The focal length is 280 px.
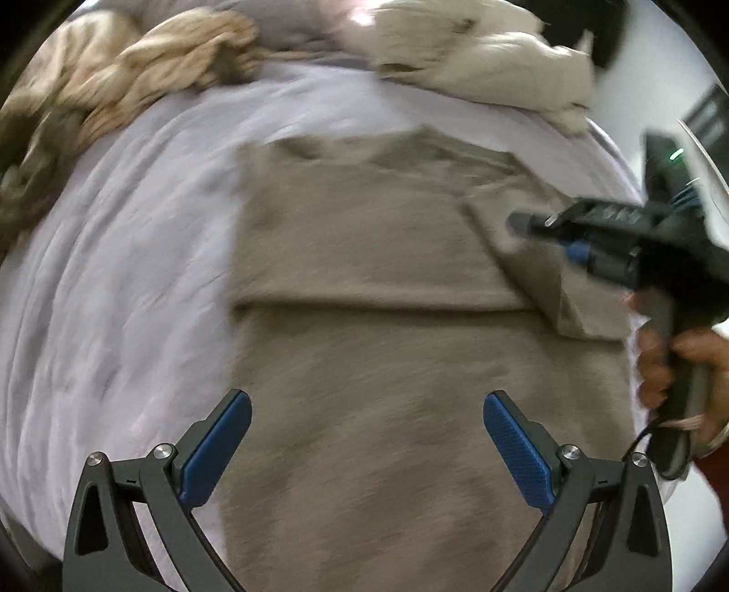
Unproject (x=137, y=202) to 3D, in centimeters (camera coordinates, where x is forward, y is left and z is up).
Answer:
(18.6, 21.8, 10.2)

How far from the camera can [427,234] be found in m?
0.215

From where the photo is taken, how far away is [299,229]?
0.198m

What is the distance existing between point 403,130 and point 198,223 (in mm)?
231

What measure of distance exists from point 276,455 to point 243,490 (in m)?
0.034

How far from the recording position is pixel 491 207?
24.4 centimetres

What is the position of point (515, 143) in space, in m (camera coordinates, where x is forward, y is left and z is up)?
(0.297, -0.204, 0.228)

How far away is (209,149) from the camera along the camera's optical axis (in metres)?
0.218

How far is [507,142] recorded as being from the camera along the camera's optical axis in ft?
0.959

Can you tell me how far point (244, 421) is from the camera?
0.099m

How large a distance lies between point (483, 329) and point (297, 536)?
0.192 metres

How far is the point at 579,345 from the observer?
0.212 m

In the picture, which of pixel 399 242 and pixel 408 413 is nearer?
pixel 408 413

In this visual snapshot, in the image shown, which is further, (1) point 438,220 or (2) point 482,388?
(1) point 438,220

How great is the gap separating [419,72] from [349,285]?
13.06 inches

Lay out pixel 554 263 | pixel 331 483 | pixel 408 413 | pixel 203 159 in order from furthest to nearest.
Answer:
pixel 203 159, pixel 554 263, pixel 408 413, pixel 331 483

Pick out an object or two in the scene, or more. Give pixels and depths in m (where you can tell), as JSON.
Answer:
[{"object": "cream quilted garment", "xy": [479, 59]}, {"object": "taupe knit sweater", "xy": [365, 255], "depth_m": 0.197}, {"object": "lavender bed cover", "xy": [137, 228], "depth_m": 0.179}, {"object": "tan striped cloth", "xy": [151, 78]}]

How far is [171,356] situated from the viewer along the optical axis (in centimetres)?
15.8
